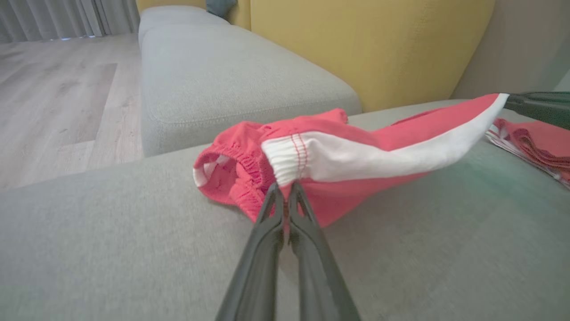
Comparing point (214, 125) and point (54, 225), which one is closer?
point (54, 225)

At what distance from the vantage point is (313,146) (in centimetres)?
10.0

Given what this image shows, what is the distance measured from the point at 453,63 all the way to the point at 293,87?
0.464 metres

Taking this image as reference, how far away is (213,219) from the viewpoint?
203mm

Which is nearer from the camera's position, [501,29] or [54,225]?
[54,225]

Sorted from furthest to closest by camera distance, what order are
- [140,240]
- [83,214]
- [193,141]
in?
1. [193,141]
2. [83,214]
3. [140,240]

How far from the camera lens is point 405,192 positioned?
0.782ft

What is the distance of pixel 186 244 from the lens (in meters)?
0.183

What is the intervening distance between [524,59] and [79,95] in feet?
6.541

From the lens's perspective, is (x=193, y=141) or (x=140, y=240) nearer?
(x=140, y=240)

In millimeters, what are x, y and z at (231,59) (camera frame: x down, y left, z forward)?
(-326, 158, 635)

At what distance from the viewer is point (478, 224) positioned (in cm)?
21.1

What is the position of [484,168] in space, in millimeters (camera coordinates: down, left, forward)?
(-2, -266, 280)

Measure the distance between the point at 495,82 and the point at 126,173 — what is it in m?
0.919

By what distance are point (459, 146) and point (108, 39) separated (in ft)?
11.117

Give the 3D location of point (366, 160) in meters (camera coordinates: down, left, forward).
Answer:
(-0.005, -0.041, 0.111)

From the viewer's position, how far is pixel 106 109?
1.122 metres

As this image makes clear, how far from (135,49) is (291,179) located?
8.965ft

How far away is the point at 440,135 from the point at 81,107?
5.176 feet

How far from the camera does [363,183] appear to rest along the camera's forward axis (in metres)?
0.122

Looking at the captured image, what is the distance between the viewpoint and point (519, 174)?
0.914 feet

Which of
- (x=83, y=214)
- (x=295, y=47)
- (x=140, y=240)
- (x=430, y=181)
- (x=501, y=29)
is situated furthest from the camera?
(x=295, y=47)

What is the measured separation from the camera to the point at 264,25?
1.140 m
